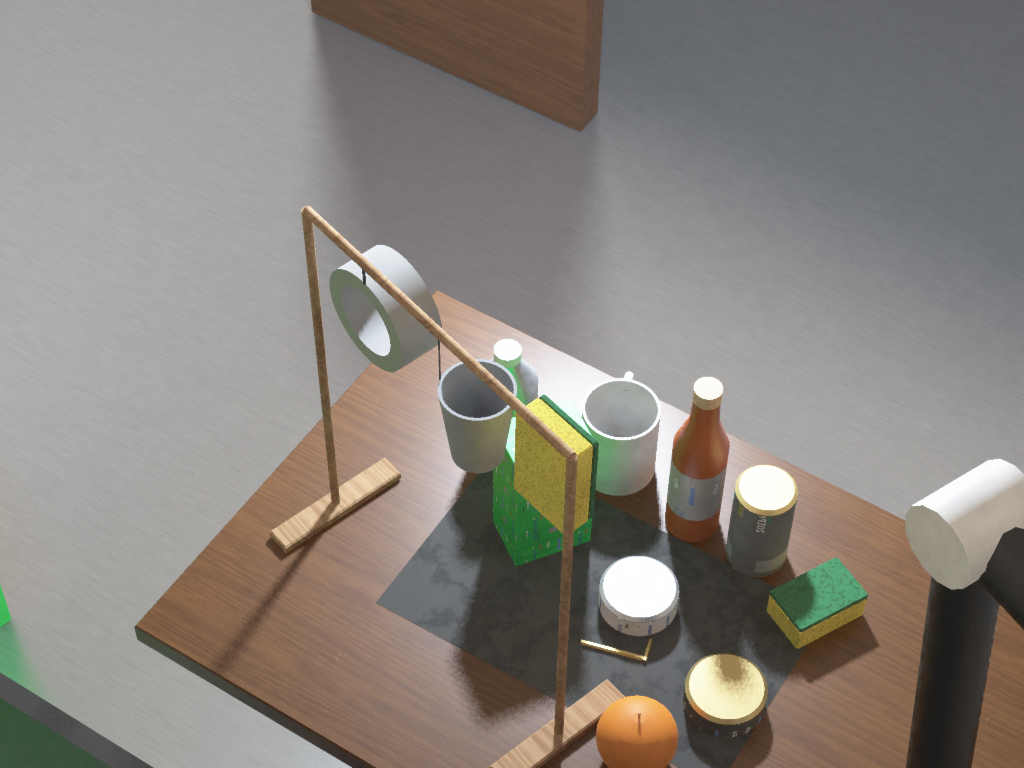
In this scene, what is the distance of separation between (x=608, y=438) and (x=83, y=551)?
51.33 inches

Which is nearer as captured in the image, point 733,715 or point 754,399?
point 733,715

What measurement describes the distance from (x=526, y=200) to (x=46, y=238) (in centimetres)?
86.6

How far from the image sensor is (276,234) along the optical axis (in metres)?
3.69

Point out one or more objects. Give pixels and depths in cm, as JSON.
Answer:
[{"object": "mug", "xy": [623, 419], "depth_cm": 232.6}, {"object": "can", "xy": [638, 596], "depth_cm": 217.2}]

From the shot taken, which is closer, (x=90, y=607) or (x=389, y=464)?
(x=389, y=464)

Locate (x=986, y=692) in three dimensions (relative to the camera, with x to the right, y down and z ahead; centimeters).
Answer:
(49.5, 32.2, 214.2)

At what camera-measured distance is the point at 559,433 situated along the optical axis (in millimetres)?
1765

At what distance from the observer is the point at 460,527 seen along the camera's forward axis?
7.446 feet

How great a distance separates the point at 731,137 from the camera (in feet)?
12.64

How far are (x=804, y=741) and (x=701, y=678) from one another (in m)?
0.12

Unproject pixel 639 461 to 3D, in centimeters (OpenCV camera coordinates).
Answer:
(14.0, 8.5, 225.9)

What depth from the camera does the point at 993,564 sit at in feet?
5.06

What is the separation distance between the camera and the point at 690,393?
3458 millimetres

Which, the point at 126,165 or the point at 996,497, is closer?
the point at 996,497

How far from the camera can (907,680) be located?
84.65 inches

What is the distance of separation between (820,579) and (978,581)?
60.3 cm

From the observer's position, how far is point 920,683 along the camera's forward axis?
5.617 feet
